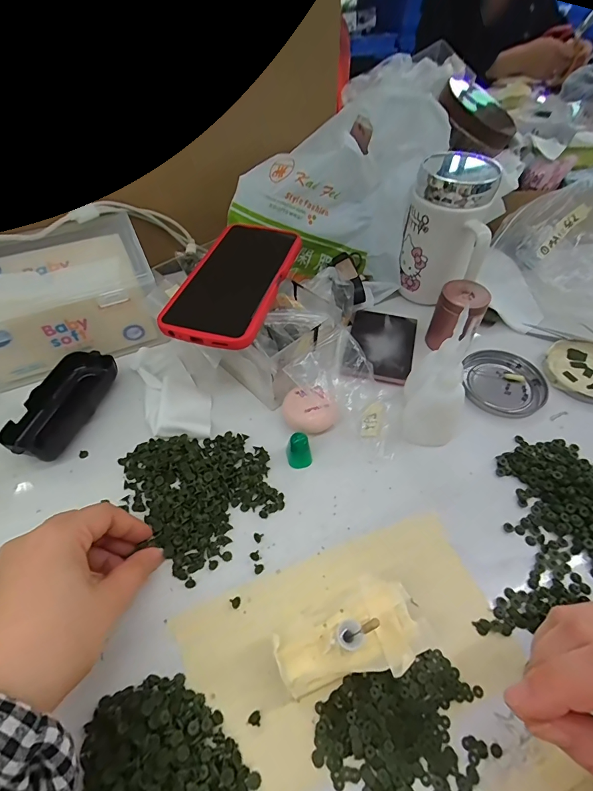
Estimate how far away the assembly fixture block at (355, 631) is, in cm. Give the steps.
Endpoints: (273, 655), (416, 621)
True span ≈ 8.8 cm
Apparent span = √((416 - 273)² + (655 - 621)²) = 147 px
Focal length ≈ 380 px
Depth = focal length · true span / apparent span = 380 · 8.8 / 147 = 22.7 cm
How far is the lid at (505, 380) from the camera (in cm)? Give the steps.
Endpoints: (463, 384), (547, 384)
True span ≈ 8.3 cm
Apparent span = 547 - 463 = 84 px
Depth = focal length · true span / apparent span = 380 · 8.3 / 84 = 37.5 cm
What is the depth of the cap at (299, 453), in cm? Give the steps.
Endpoints: (295, 432), (301, 469)
True span ≈ 3.1 cm
Apparent span = √((301 - 295)² + (469 - 432)²) = 37 px
Depth = focal length · true span / apparent span = 380 · 3.1 / 37 = 31.8 cm
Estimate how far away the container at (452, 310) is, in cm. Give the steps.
Endpoints: (462, 279), (434, 350)
True span ≈ 7.7 cm
Apparent span = √((462 - 434)² + (350 - 279)²) = 76 px
Depth = focal length · true span / apparent span = 380 · 7.7 / 76 = 38.5 cm
